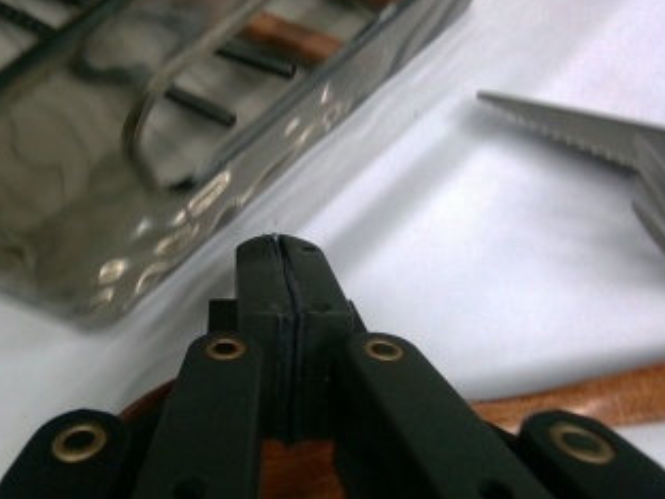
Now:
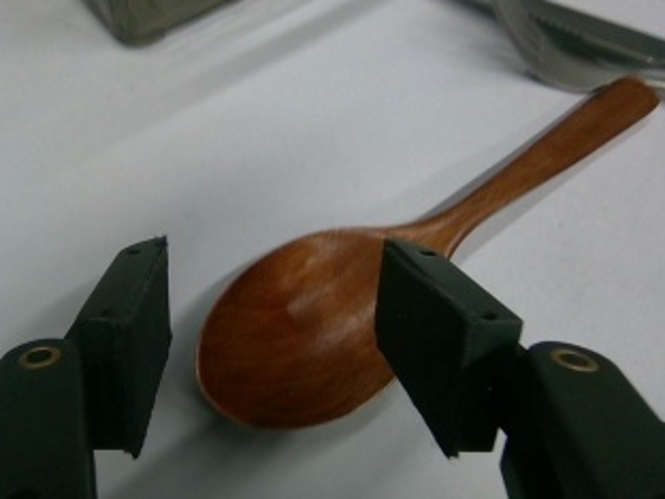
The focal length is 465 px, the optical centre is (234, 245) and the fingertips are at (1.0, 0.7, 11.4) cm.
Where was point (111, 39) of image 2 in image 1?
[69, 331]
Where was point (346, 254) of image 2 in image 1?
out of view
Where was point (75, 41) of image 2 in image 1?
[28, 344]
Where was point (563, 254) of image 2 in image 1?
out of view
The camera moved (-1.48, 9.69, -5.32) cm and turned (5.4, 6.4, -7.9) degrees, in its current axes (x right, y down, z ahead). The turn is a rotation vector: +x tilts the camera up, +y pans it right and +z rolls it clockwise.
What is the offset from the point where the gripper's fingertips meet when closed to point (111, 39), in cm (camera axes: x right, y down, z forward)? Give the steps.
In image 1: (69, 331)
Lens distortion: small
Without the rotation = (69, 331) rotated by (-5.4, -6.4, 7.9) degrees = (-11, 354)
Disparity in y = 354 − 39 = 315 px
Pixels from centre = 354 − 245 = 109 px
Depth = (focal length × move down − pixels from centre × move ahead) / disparity = (465 × 9.69 − 109 × (-5.32)) / 315 = (4505.85 − (-579.88)) / 315 = 5085.73 / 315 = 16.1 cm
Right of the camera = (x − centre x) × depth / focal length = (111 − 234) × 16.1 / 465 = -4.3 cm
Down from the camera = (y − centre y) × depth / focal length = (39 − 245) × 16.1 / 465 = -7.1 cm
Offset = (right, down, depth) − fingertips = (-4.3, -7.1, 16.1) − (1.0, 0.7, 11.4) = (-5.3, -7.8, 4.7) cm
If I closed now, would that point be between the fingertips? no
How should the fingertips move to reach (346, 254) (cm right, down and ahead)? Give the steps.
In image 1: out of view, so can't triangulate
Depth ≈ 11.3 cm
Right of the camera = (x − centre x) × depth / focal length = (346 − 234) × 11.3 / 465 = 2.7 cm
Down from the camera = (y − centre y) × depth / focal length = (254 − 245) × 11.3 / 465 = 0.2 cm
Offset = (right, down, depth) − fingertips = (2.7, 0.2, 11.3) − (1.0, 0.7, 11.4) = (1.7, -0.5, -0.1) cm
If I closed now, would that point be between the fingertips? yes
